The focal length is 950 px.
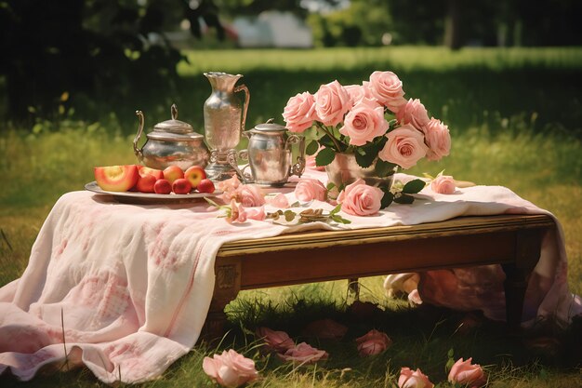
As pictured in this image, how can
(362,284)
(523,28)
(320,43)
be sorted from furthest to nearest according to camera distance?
(320,43)
(523,28)
(362,284)

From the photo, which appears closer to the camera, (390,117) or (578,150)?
(390,117)

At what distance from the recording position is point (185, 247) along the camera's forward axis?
141 inches

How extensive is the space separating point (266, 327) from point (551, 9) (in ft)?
97.4

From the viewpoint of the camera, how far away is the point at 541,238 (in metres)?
4.20

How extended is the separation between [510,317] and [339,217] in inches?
41.6

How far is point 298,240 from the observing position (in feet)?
11.7

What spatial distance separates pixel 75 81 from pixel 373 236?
751 cm

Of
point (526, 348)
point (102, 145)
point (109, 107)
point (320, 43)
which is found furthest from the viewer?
point (320, 43)

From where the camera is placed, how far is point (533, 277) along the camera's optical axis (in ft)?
14.3

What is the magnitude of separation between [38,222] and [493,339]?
11.6 ft

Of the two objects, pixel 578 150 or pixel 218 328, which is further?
pixel 578 150

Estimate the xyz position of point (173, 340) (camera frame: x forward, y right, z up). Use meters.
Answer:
(3.60, -0.45, -0.56)

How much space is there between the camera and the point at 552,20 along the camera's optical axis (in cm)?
3616

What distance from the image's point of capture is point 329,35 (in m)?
46.1

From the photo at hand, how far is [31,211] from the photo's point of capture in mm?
6953

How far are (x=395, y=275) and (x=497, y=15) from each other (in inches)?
1509

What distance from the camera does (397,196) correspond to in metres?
4.16

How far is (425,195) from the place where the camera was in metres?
4.28

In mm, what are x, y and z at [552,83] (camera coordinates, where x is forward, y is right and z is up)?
(15352, 4245, 1795)

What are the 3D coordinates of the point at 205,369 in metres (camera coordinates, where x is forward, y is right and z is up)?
(3.38, -0.31, -0.63)

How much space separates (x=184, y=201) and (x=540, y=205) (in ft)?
13.0

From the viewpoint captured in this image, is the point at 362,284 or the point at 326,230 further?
the point at 362,284
